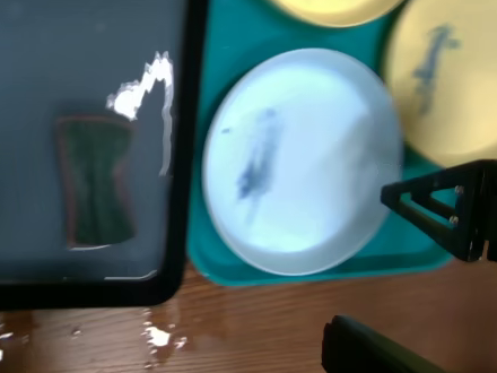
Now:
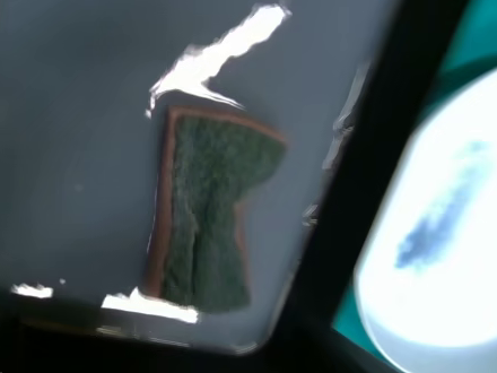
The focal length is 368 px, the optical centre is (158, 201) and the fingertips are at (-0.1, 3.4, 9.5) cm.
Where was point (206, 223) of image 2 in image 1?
[93, 186]
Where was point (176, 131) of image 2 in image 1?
[62, 132]
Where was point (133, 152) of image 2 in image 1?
[38, 151]
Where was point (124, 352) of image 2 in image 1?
[59, 287]
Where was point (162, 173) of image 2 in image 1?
[59, 160]
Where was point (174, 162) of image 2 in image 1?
[65, 151]
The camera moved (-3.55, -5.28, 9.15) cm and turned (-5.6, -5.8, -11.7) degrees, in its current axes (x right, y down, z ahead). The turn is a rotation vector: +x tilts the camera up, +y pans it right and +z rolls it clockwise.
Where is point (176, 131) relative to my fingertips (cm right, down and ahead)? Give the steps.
In image 1: (62, 132)
Lens distortion: small
With the camera's turn undone = (62, 132) rotated by (5.6, 5.8, 11.7) degrees = (118, 81)
Shift in x = 118 - 176 = -58 px
Pixels from centre = 118 - 158 = -40 px
Depth = (focal length × move right - pixels from centre × move ahead) / shift = (368 × (-3.55) - (-40) × 9.15) / (-58) = (-1306.4 - (-366)) / (-58) = -940.4 / (-58) = 16.2 cm
Right of the camera = (x - centre x) × depth / focal length = (176 - 158) × 16.2 / 368 = 0.8 cm
Down from the camera = (y - centre y) × depth / focal length = (131 - 201) × 16.2 / 368 = -3.1 cm
From the fingertips = (right, down, depth) - fingertips = (0.8, -3.1, 16.2) - (-0.1, 3.4, 9.5) = (0.9, -6.5, 6.7) cm
Between the fingers? no
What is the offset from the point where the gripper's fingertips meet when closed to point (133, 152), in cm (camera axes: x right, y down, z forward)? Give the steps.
In image 1: (38, 151)
Lens distortion: small
With the camera's turn undone = (38, 151) rotated by (5.6, 5.8, 11.7) degrees = (92, 96)
Shift in y = 96 - 152 = -56 px
Pixels from centre = 96 - 201 = -105 px
Depth = (focal length × move down - pixels from centre × move ahead) / shift = (368 × (-5.28) - (-105) × 9.15) / (-56) = (-1943.04 - (-960.75)) / (-56) = -982.29 / (-56) = 17.5 cm
Right of the camera = (x - centre x) × depth / focal length = (133 - 158) × 17.5 / 368 = -1.2 cm
Down from the camera = (y - centre y) × depth / focal length = (152 - 201) × 17.5 / 368 = -2.3 cm
From the fingertips = (right, down, depth) - fingertips = (-1.2, -2.3, 17.5) - (-0.1, 3.4, 9.5) = (-1.1, -5.7, 8.0) cm
Between the fingers? no
